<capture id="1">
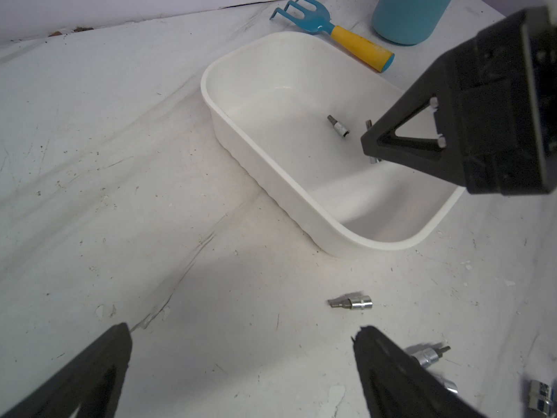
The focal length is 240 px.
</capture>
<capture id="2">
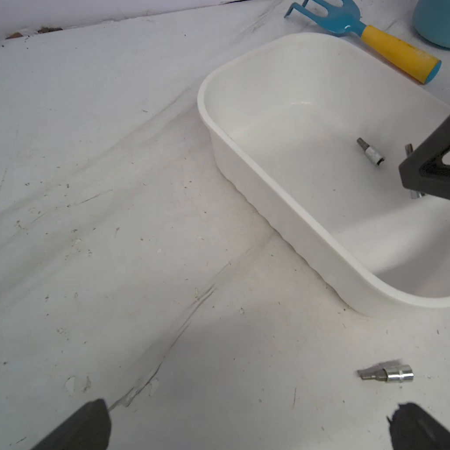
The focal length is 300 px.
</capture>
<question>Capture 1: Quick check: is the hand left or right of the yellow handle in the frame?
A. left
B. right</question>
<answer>A.</answer>
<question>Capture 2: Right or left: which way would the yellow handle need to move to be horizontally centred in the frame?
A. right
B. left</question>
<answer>B.</answer>
